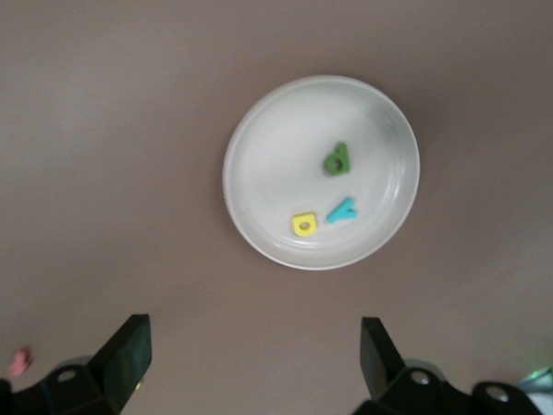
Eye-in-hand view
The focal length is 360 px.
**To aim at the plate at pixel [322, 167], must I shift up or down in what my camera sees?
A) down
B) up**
B

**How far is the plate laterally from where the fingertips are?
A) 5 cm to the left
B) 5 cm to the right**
B

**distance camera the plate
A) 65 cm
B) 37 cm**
B

